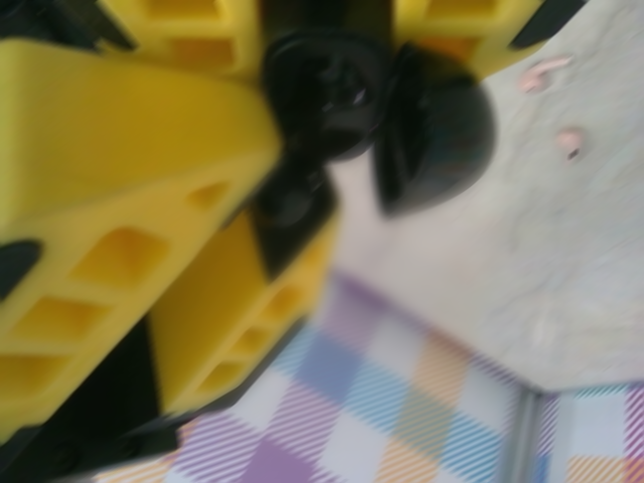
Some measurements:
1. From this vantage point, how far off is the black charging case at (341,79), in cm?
~6cm
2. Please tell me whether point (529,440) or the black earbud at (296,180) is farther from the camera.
point (529,440)
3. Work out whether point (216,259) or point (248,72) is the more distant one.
point (216,259)
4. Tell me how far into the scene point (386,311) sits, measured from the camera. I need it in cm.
~70cm
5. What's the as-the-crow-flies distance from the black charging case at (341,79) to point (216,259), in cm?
~5cm
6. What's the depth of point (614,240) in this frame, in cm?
~35cm
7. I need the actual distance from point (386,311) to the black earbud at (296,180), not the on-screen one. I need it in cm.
~65cm
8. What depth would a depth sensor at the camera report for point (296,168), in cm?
~7cm
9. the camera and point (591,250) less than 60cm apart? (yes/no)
yes
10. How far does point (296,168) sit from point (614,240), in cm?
~38cm
